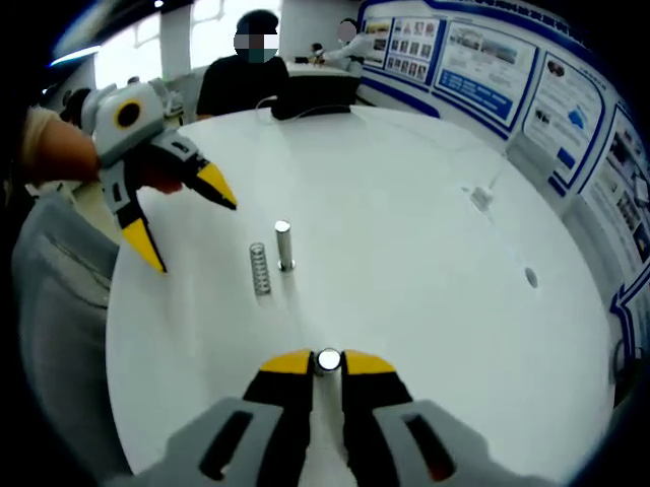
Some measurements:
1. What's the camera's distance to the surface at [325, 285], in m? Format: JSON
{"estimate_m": 0.200}
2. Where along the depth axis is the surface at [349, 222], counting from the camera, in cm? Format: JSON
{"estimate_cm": 25.2}
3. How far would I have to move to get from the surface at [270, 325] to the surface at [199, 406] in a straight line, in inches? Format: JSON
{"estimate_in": 4.0}
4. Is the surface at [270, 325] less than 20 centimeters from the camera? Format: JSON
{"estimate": true}
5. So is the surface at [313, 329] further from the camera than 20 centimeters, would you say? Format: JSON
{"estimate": false}
